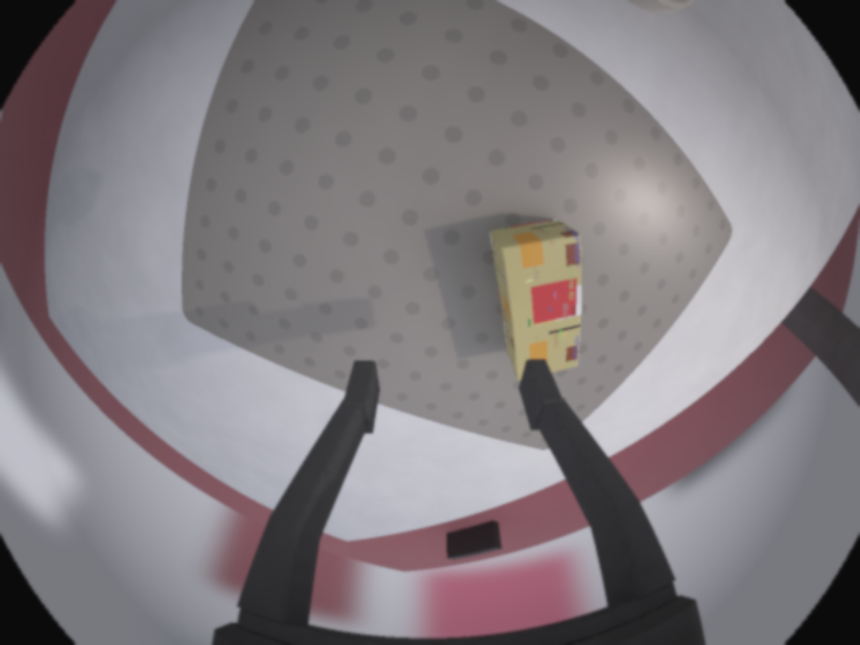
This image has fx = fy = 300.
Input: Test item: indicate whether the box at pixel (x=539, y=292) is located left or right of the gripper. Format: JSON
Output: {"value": "right"}
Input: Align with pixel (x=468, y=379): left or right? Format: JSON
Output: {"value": "right"}
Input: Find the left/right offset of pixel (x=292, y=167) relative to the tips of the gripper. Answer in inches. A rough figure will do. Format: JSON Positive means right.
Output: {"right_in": -4}
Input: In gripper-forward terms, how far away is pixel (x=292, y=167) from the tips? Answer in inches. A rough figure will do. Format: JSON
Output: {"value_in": 3}
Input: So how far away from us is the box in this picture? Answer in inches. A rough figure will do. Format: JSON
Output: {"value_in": 6}
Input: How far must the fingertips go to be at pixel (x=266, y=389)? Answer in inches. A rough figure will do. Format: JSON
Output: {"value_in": 8}
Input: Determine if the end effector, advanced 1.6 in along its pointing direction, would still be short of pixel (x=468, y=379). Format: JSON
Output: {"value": true}
